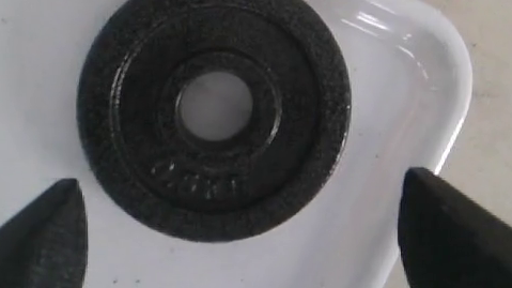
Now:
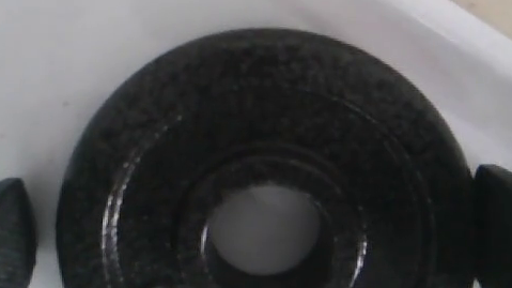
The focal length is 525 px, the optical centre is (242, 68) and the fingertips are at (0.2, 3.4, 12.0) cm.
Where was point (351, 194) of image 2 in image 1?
[267, 71]
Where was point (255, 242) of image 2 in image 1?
[210, 119]
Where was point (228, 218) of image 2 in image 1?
[190, 105]
